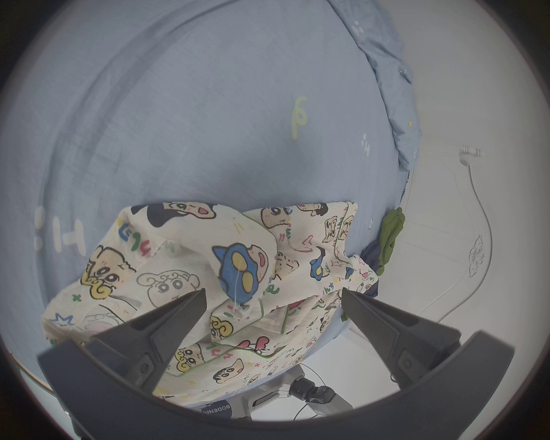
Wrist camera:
From the camera's point of view, is the surface at (x=377, y=129) or the surface at (x=222, y=167) farther away? Return JSON.
Answer:
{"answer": "surface at (x=377, y=129)"}
How far is the surface at (x=228, y=149) from me, looking through this camera? Use inches. Return JSON.
Answer:
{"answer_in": 4.3}
How much is the distance from the surface at (x=228, y=285) to the surface at (x=233, y=214)? Use inches. Return JSON.
Answer:
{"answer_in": 2.1}
What depth would a depth sensor at the camera report for the surface at (x=333, y=121)? Use inches. Return JSON.
Answer:
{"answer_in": 6.9}
From the camera's viewpoint, is the surface at (x=228, y=285) closer in than the surface at (x=281, y=252)? Return JSON.
Answer:
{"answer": true}
